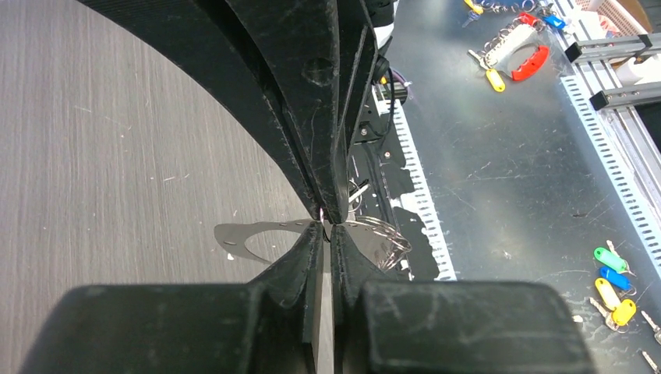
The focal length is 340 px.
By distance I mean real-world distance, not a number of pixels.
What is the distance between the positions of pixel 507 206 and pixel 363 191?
241mm

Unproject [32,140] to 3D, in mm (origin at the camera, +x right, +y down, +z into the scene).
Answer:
(-452, -74, 505)

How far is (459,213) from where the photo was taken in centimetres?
53.7

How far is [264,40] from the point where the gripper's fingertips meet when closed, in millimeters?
89

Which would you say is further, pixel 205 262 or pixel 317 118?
pixel 205 262

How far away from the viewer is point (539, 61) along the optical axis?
646mm

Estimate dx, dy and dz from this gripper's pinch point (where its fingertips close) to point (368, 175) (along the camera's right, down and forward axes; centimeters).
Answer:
(6.4, -3.9, 39.5)

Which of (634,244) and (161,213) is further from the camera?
(634,244)

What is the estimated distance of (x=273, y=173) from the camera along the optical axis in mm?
529

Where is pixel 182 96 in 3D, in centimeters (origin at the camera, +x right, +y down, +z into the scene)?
(-24.6, -15.4, 55.7)

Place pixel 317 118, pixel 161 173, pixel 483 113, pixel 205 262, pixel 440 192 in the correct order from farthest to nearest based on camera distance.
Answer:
pixel 483 113, pixel 440 192, pixel 161 173, pixel 205 262, pixel 317 118

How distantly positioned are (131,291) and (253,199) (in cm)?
48.7

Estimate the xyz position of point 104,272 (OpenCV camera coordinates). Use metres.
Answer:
(-0.309, 0.114, 0.456)

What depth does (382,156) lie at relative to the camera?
55.6 cm

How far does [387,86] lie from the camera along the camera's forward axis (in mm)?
604

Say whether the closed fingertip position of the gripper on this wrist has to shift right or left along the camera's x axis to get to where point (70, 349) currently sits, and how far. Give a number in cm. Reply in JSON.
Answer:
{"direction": "left", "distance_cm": 2.2}

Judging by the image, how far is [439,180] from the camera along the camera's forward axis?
55.3 cm

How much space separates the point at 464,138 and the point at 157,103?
0.519 m

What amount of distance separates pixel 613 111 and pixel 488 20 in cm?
29.7

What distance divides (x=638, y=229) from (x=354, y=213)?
487mm

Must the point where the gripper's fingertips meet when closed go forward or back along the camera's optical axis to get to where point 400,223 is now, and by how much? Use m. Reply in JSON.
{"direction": "forward", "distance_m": 0.373}

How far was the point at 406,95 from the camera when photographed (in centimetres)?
60.0

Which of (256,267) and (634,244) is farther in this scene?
(634,244)

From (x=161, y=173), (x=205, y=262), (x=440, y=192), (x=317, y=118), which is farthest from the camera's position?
(x=440, y=192)

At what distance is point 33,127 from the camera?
1.680 feet

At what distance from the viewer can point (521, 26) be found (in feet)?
2.219

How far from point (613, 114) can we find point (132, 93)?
871 millimetres
